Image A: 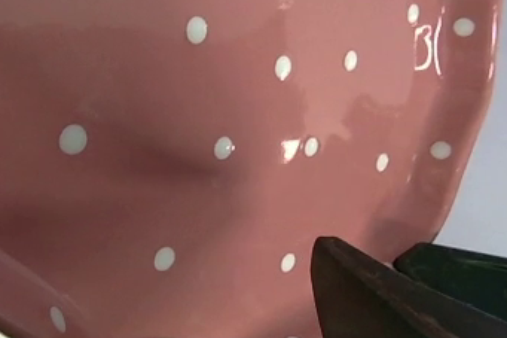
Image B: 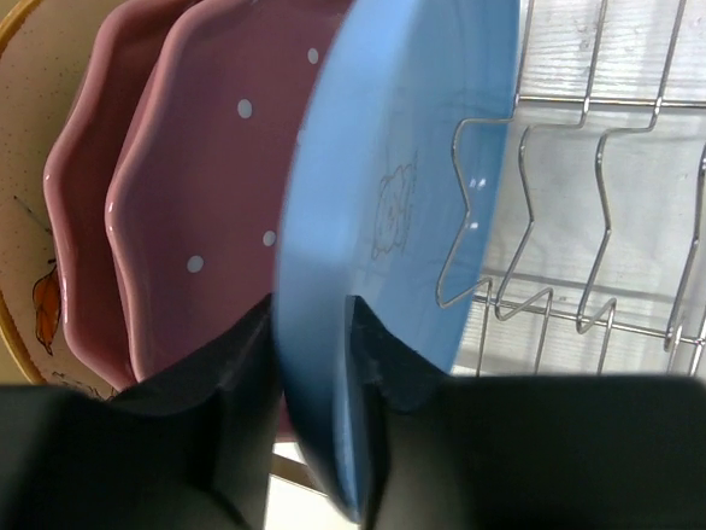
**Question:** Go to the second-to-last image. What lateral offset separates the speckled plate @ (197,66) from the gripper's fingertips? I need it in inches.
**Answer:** right by 0.4 inches

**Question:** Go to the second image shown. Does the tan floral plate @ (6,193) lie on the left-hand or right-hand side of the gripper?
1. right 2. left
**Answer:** 2

